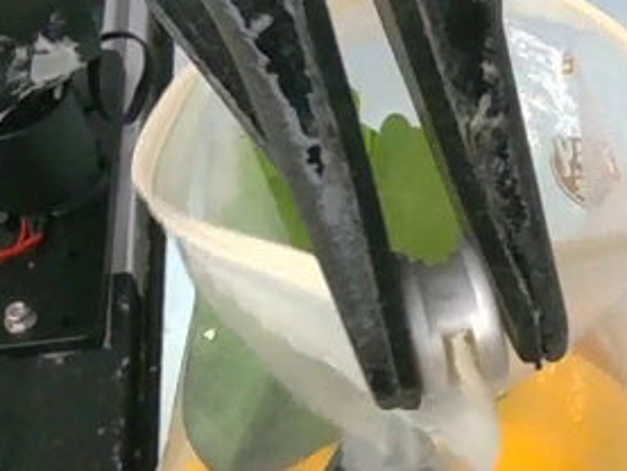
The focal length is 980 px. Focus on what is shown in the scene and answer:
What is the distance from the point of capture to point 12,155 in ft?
1.461

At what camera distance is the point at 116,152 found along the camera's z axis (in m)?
0.505

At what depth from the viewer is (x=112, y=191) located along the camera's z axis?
0.492 m

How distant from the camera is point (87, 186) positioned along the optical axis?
1.583ft

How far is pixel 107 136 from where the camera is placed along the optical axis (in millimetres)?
506

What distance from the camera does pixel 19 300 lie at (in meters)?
0.454

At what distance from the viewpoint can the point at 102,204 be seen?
1.593 ft

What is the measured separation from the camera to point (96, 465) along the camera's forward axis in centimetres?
40.1

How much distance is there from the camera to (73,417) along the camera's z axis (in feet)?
1.368
